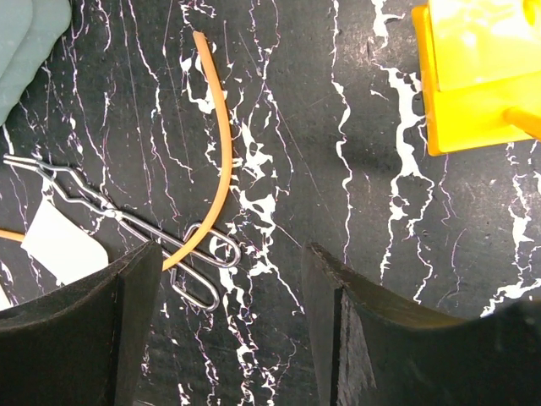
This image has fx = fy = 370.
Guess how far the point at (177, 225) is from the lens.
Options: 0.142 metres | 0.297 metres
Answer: 0.297 metres
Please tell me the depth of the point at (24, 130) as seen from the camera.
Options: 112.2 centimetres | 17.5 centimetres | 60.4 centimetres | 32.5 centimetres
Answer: 32.5 centimetres
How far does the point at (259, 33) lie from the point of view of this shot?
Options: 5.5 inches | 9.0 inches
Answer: 9.0 inches
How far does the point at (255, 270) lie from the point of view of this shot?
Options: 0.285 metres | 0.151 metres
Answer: 0.285 metres
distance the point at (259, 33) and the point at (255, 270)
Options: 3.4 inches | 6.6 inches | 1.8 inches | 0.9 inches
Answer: 6.6 inches
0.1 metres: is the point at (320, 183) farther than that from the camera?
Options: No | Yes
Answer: Yes
